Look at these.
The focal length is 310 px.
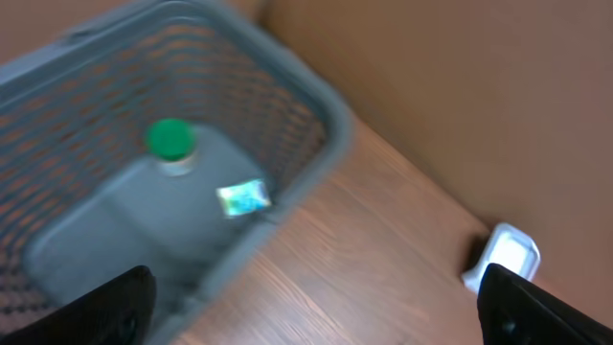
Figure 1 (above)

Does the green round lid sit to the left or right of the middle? Left.
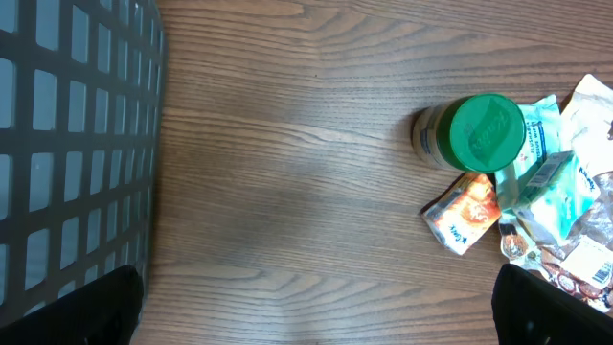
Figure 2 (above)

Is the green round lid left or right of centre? Right.
